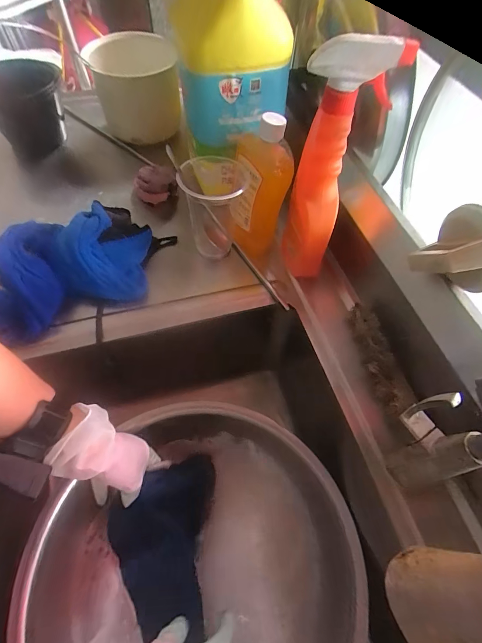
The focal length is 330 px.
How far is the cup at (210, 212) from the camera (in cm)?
44.8
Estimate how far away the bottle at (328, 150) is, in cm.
38.0
